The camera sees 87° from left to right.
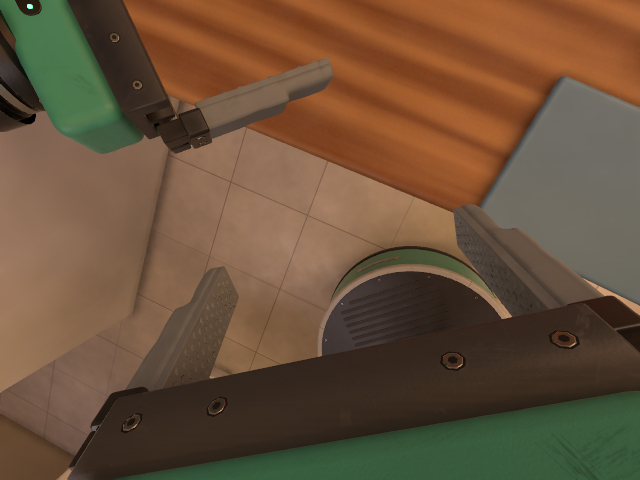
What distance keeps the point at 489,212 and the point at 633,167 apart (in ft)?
0.34

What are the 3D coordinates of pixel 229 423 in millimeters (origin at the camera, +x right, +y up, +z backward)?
(-18, -37, -69)

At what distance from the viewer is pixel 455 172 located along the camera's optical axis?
0.30 meters

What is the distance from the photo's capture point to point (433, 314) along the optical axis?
0.94 metres

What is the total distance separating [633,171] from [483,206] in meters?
0.11

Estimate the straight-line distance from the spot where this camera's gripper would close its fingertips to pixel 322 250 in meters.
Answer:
1.09

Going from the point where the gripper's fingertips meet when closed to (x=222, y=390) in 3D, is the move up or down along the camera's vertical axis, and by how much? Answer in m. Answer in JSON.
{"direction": "down", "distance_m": 0.027}

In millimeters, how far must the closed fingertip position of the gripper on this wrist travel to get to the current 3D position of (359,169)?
169

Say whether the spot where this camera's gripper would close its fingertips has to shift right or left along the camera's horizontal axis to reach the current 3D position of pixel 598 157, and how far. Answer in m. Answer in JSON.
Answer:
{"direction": "right", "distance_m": 0.207}

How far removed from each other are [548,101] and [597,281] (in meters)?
0.15

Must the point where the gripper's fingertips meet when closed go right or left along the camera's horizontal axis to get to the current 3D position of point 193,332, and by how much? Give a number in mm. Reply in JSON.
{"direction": "left", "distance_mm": 56}

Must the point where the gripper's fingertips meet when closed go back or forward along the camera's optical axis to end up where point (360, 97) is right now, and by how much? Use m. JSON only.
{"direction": "forward", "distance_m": 0.134}

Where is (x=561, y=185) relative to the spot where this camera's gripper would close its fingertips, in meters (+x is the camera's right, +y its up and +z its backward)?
(0.186, 0.051, -0.109)

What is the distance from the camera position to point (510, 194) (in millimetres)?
283

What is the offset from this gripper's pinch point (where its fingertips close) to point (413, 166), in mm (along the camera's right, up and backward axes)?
(74, 73, -138)

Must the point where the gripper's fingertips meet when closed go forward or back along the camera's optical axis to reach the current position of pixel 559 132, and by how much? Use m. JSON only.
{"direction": "forward", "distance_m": 0.100}

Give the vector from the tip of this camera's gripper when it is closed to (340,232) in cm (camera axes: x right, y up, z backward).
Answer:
(6.5, 3.5, -106.1)

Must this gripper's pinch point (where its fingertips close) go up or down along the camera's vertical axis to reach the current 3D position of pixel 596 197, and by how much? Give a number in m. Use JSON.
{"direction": "up", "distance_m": 0.041}

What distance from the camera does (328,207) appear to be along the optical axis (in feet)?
3.98

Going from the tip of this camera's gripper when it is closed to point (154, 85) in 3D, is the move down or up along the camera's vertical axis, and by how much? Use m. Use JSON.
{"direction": "up", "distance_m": 0.075}
